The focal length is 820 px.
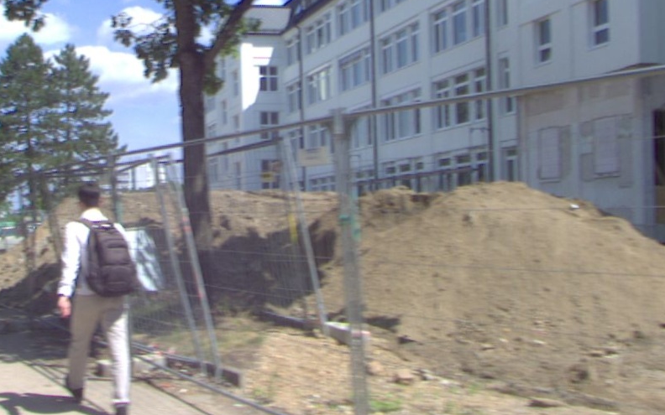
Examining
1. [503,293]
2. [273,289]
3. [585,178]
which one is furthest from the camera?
[585,178]

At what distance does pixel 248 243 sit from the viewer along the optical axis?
13640mm

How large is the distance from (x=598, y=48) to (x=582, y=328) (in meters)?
23.8

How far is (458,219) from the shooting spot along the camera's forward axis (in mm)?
11800

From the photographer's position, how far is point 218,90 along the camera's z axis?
13.6m

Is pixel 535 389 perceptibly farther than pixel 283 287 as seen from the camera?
No

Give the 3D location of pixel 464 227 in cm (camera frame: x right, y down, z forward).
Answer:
(171, 27, 1165)

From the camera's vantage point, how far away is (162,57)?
44.2 ft

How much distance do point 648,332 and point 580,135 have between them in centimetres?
2400

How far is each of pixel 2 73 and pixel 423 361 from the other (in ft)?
220

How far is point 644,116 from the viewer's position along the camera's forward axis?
30222mm

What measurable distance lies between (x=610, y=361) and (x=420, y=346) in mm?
1879

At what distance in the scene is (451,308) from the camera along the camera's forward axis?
1041 centimetres

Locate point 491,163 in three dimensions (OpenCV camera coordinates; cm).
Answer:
(777, -212, 4428)

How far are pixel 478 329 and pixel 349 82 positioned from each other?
51.4m

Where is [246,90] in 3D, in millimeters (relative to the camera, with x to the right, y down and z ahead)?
(-7517, -9686, 71327)

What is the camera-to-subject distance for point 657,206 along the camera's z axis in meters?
30.4

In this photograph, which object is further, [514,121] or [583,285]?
[514,121]

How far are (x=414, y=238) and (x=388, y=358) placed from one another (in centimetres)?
417

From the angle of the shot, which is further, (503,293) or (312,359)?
(503,293)

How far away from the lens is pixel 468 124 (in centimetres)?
4618

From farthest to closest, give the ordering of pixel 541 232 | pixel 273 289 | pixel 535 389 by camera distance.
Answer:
pixel 273 289 > pixel 541 232 > pixel 535 389

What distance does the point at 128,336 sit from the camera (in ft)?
19.5
